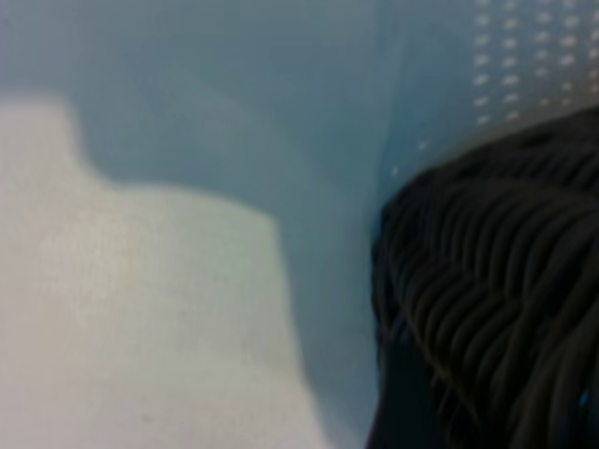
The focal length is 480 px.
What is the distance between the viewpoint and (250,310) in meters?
0.156
